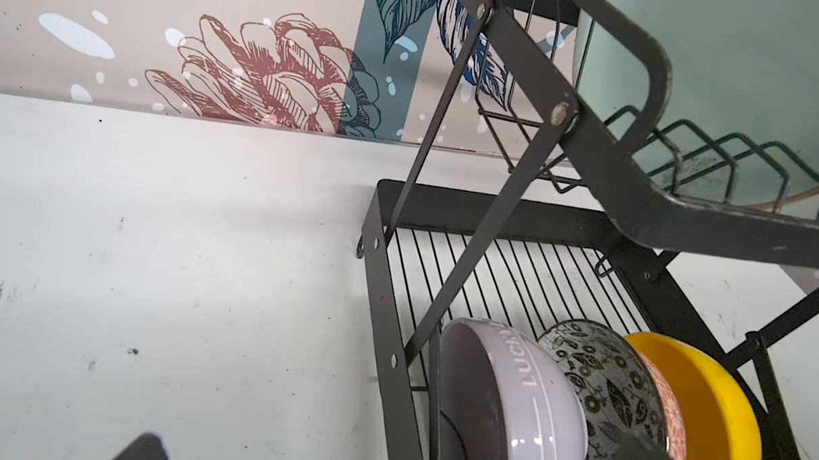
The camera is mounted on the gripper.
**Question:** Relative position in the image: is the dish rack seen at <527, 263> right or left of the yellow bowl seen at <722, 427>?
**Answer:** left

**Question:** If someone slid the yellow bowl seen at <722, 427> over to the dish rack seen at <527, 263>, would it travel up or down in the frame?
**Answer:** up

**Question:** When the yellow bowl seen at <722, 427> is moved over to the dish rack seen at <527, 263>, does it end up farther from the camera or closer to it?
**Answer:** farther

